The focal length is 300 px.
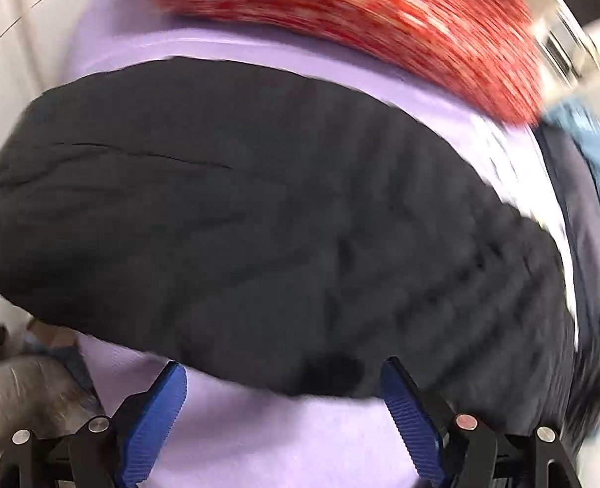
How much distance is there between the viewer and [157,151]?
129mm

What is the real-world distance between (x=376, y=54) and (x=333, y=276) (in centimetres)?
20.7

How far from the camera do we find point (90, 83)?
0.127m

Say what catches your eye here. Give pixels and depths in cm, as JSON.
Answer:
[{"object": "lilac sheet", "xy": [276, 466], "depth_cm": 13.4}]

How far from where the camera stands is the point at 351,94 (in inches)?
7.21

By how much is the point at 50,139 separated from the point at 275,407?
0.620 feet

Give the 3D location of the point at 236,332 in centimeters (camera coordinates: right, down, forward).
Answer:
(-2.7, 3.7, 12.2)

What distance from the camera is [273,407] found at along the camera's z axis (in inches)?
5.60

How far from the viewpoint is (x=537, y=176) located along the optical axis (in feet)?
1.377

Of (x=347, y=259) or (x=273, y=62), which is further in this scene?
(x=273, y=62)

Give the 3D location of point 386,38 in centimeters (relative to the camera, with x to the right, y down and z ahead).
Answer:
(7.0, -16.7, 19.7)

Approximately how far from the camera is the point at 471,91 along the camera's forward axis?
268 mm

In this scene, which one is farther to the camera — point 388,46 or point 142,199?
point 388,46

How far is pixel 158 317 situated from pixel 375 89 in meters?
0.246

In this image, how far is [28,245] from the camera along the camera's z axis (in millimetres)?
98

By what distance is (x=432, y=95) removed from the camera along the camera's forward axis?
283mm

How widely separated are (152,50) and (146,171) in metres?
0.120

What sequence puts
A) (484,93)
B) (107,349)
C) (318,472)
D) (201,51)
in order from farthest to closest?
1. (484,93)
2. (201,51)
3. (318,472)
4. (107,349)
